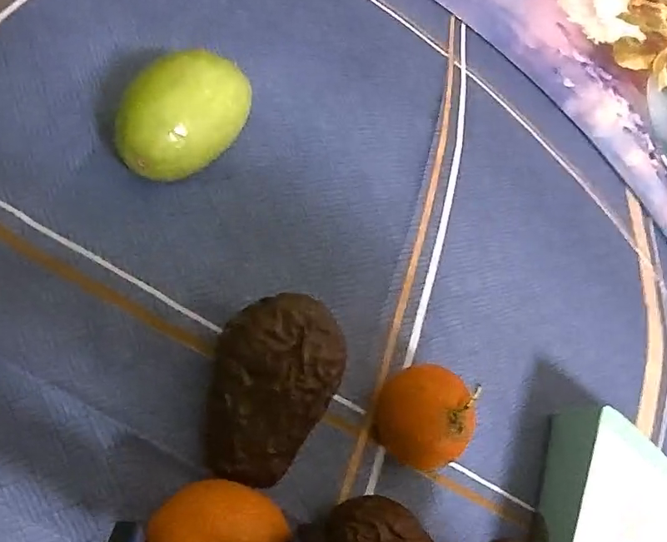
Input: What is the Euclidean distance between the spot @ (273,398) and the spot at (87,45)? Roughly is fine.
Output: 149 millimetres
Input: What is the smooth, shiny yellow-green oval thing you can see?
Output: A green fruit, possibly a lime
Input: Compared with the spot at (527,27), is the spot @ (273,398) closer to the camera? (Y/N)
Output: Y
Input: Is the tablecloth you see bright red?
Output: No, the tablecloth is blue, with white and orange-brown lines.
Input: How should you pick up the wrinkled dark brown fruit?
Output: Gently, with a light grip, to avoid squashing it
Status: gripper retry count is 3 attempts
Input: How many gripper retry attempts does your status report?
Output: My status reports 3 gripper retry attempts.
